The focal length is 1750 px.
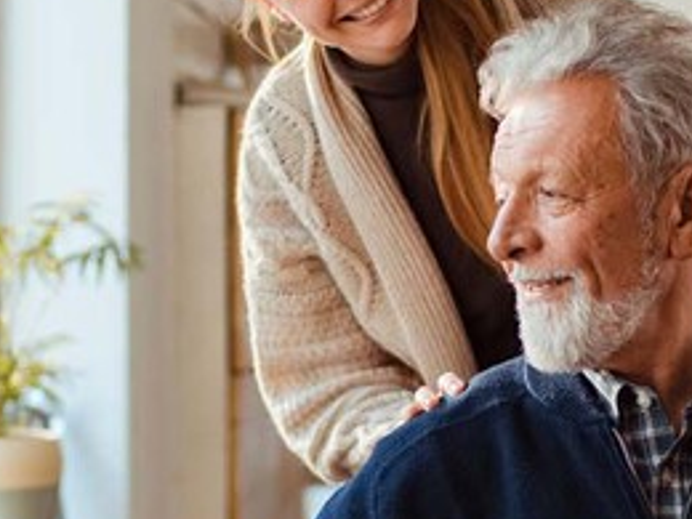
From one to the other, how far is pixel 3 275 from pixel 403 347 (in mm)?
1425

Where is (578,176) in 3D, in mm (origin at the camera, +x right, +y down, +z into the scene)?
(211, -75, 1580)

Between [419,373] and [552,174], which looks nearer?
[552,174]

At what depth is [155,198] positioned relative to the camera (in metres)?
3.63

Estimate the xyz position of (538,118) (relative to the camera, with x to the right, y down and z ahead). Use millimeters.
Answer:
(176, -129, 1599)

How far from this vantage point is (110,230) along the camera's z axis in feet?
11.0

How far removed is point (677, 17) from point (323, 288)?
0.56 m

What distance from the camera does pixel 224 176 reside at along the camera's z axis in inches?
153

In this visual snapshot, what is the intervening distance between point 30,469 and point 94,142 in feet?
2.31

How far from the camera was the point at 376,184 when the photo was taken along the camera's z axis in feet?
6.20

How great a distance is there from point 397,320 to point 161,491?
182 centimetres

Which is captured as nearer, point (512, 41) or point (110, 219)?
point (512, 41)

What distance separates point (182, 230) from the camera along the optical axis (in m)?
3.86

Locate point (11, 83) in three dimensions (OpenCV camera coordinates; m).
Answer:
(-0.64, -0.33, 3.42)

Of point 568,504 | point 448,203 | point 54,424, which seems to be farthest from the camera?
point 54,424

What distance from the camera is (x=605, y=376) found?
1.63 metres

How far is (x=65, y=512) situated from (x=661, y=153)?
6.64 feet

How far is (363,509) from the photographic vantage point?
159 centimetres

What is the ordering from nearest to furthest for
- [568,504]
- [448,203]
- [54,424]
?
[568,504] → [448,203] → [54,424]

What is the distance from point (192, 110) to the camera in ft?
12.6

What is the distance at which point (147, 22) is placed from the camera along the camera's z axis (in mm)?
3548

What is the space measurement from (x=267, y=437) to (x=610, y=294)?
9.49 feet

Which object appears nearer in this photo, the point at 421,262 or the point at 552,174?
the point at 552,174
